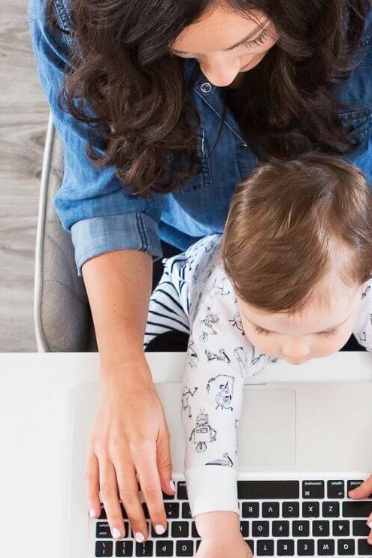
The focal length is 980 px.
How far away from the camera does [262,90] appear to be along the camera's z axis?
3.15ft

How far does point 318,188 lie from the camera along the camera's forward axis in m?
0.91

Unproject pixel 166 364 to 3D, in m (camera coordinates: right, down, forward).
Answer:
(-0.02, 0.09, 1.01)

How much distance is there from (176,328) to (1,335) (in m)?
0.58

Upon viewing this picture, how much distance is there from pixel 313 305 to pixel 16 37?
111 centimetres

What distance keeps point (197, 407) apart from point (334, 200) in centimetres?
24

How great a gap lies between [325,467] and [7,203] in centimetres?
100

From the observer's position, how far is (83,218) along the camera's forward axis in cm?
109

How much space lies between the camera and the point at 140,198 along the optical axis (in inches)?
42.7

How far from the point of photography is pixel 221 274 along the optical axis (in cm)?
107

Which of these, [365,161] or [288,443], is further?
[365,161]

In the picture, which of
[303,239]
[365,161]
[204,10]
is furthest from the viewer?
[365,161]

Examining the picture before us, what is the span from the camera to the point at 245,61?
2.79 ft

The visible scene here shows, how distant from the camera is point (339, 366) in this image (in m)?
0.97

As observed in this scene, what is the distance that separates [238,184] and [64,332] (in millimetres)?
274

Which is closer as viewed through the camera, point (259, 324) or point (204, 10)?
point (204, 10)

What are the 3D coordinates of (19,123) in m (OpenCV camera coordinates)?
(-0.30, -0.28, 1.79)

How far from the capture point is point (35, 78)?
180cm

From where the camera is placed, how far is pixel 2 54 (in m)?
1.81

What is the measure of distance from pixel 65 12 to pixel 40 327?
1.20ft

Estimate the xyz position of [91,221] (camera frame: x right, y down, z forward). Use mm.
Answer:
(-104, -63, 1082)

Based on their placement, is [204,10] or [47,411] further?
[47,411]

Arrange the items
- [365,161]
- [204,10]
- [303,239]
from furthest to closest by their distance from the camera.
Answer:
[365,161], [303,239], [204,10]
